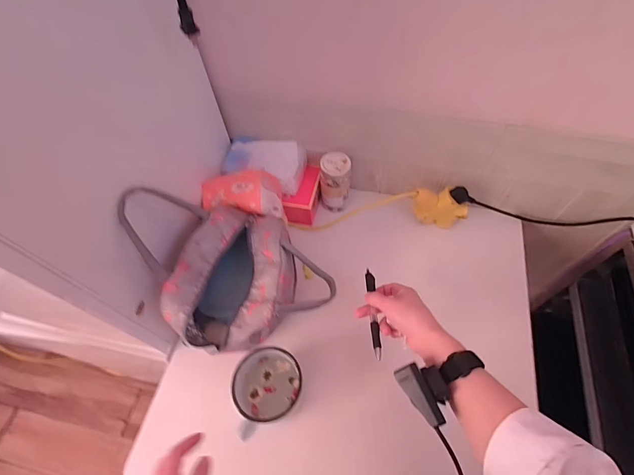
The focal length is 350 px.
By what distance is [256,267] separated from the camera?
539 mm

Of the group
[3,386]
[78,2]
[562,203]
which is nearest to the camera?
[78,2]

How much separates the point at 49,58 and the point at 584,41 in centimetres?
68.5

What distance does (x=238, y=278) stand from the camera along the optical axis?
596mm

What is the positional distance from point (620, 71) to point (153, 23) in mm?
690

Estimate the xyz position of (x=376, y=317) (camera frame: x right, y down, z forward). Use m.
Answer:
(0.087, 0.117, 0.515)

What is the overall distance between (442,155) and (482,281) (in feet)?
0.833

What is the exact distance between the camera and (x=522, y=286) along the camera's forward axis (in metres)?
0.626

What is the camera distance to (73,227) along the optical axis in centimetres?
46.7

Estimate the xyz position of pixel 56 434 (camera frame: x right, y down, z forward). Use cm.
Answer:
(-89.5, 68.0, 123.5)

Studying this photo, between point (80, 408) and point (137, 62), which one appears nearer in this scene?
point (137, 62)

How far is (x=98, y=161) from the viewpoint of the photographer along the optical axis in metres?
0.508

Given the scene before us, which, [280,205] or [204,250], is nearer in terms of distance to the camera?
[204,250]

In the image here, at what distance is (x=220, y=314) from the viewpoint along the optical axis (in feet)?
1.920

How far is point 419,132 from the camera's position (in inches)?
24.51

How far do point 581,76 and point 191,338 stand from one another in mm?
663

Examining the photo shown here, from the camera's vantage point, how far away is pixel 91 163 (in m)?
0.499

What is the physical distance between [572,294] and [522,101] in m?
0.515

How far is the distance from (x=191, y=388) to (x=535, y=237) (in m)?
0.866

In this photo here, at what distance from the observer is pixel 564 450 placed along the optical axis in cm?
31.0

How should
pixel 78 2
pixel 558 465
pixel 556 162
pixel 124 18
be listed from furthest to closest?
pixel 556 162
pixel 124 18
pixel 78 2
pixel 558 465

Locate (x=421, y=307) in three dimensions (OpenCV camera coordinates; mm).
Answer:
(142, 95, 478)
